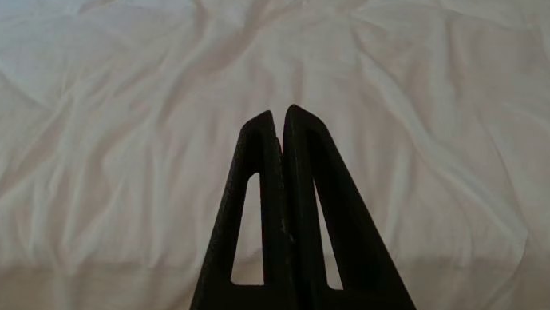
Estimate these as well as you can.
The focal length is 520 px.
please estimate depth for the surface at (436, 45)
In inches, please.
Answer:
20.9 in
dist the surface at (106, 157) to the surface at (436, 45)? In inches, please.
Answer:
13.4 in
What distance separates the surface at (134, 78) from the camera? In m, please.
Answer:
0.478 m
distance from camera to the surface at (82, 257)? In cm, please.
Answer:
37.4 cm
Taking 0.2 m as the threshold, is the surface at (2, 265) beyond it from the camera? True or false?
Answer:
True
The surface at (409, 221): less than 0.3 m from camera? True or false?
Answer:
False
